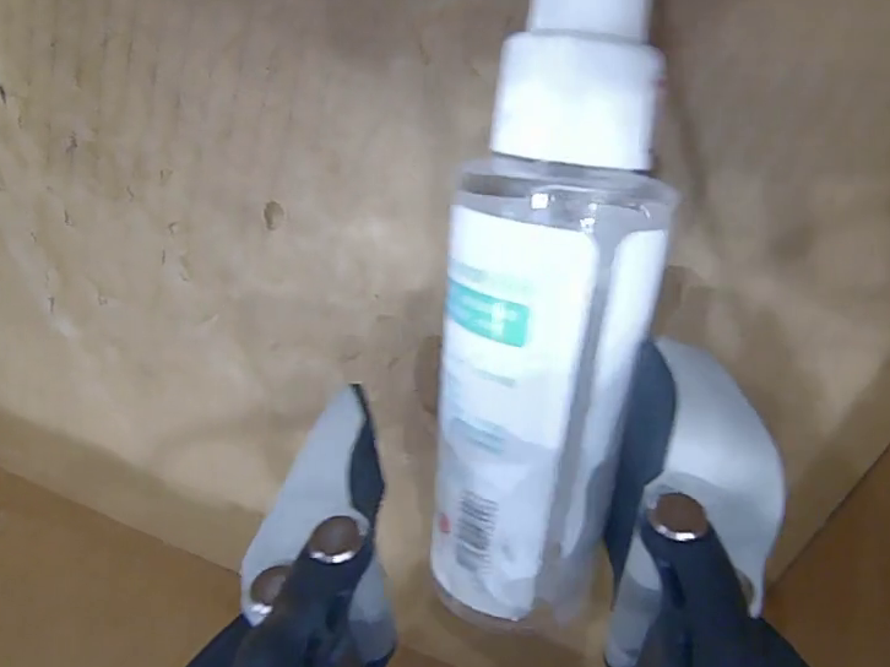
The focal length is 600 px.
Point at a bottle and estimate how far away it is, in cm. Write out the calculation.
Location: (559, 228)
Opposite edges: (451, 211), (665, 259)
Apparent size = sqrt((665 - 451)^2 + (259 - 211)^2) = 219 px
Physical size: about 3.4 cm
Depth = focal length * physical size / apparent size = 600 * 3.4 / 219 = 9.3 cm
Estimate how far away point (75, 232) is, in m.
0.15
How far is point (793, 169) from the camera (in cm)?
11.7
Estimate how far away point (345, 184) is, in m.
0.13
